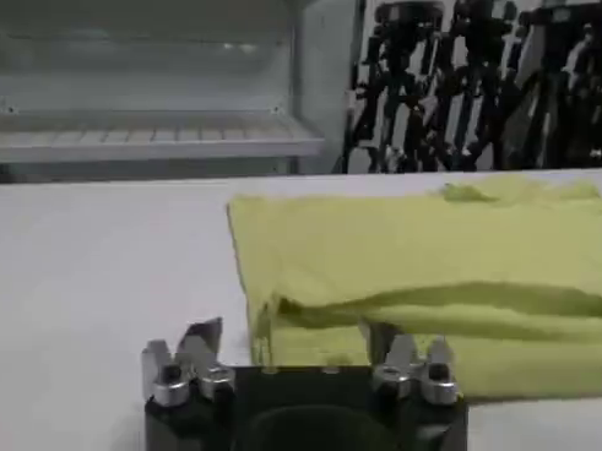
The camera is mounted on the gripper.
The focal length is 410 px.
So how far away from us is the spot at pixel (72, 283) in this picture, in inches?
I'd say 11.7 inches.
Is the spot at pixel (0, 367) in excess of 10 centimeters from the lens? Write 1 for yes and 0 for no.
1
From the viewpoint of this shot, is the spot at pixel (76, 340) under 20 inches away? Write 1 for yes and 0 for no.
1
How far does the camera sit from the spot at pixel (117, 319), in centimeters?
Estimated at 26.5 centimeters.
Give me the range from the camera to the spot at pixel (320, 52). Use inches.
The depth is 40.0 inches.
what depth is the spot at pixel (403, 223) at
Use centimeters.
Roughly 43.6 centimeters from the viewpoint.
